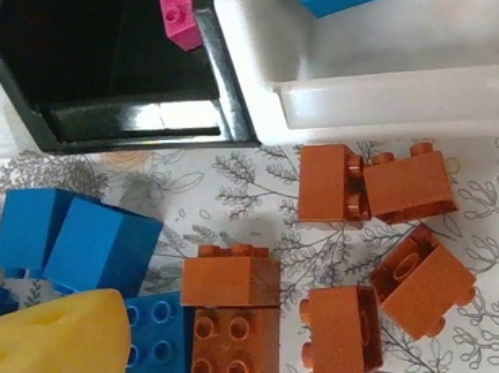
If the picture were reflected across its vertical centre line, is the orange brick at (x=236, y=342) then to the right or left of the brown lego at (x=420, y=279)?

right

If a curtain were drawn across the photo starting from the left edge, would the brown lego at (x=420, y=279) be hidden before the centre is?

no

